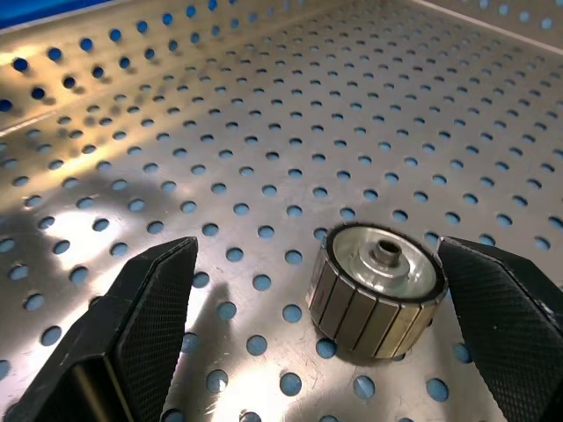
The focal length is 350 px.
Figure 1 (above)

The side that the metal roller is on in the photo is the right.
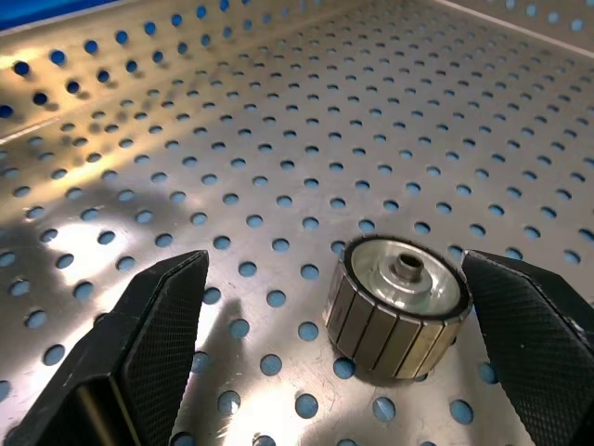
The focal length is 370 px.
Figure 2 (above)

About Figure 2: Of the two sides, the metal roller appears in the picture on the right.
